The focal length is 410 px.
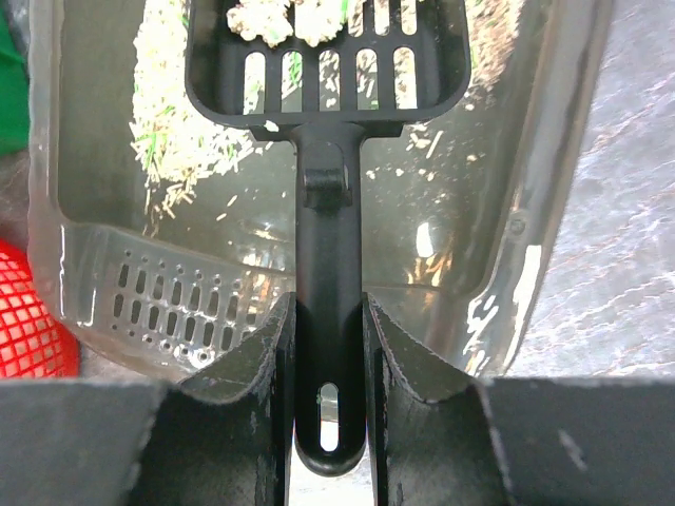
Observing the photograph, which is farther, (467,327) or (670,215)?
(670,215)

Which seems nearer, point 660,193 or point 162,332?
point 162,332

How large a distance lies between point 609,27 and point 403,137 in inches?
4.35

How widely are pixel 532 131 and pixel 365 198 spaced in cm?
11.3

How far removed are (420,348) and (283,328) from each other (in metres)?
0.04

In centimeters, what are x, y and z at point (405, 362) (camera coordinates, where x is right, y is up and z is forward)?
(1.5, -2.3, 8.8)

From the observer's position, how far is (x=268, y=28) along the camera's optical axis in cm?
15.2

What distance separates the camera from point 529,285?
0.17 m

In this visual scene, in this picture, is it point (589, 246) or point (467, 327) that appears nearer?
point (467, 327)

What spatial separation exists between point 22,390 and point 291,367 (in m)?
0.08

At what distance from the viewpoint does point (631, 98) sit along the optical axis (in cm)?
23.4

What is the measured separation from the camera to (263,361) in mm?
89

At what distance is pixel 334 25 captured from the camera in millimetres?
148

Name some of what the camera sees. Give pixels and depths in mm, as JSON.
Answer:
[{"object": "red bin", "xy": [32, 337], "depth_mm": 256}, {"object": "black scoop", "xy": [327, 169], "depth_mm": 130}]

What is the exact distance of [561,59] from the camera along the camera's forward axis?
0.510 ft

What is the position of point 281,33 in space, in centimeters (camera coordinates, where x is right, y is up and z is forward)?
(-2.0, 8.2, 15.2)

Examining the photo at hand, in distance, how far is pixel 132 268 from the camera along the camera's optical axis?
0.21 m

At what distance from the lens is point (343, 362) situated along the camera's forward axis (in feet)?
0.41
